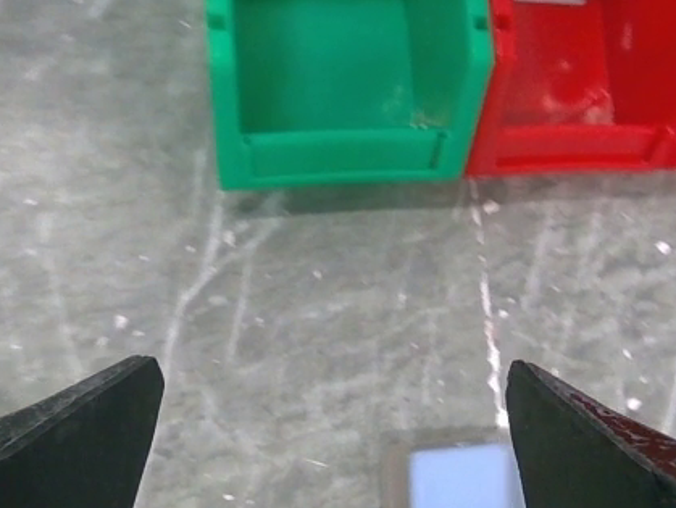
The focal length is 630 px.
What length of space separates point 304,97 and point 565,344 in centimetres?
19.9

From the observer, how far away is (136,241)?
31.8 centimetres

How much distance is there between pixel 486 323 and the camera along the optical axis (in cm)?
34.6

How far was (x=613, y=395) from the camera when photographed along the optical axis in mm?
354

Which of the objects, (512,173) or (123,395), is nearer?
(123,395)

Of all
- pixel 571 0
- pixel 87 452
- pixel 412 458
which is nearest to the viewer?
pixel 87 452

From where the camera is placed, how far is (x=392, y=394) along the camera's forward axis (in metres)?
0.331

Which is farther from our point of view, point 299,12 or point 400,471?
point 299,12

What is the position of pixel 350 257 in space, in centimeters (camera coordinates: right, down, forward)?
(0.7, 0.2, 33.6)

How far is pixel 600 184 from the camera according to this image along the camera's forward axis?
1.210 feet

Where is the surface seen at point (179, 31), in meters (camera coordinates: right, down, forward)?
(-0.081, -0.114, 0.335)

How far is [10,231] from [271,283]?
0.127 m

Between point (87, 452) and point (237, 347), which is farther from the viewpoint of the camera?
point (237, 347)

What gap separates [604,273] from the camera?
0.363 m

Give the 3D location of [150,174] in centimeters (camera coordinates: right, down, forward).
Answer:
(-9.4, -3.9, 32.3)

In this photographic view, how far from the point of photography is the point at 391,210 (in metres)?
0.344

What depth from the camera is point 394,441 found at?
328 millimetres

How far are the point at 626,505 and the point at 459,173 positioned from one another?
0.243 meters

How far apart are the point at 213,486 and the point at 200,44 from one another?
226mm

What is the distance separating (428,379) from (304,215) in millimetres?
110

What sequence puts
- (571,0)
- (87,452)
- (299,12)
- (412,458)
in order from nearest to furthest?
(87,452) → (412,458) → (299,12) → (571,0)

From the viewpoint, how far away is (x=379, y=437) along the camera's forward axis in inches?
12.89

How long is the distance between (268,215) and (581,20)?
0.725 ft
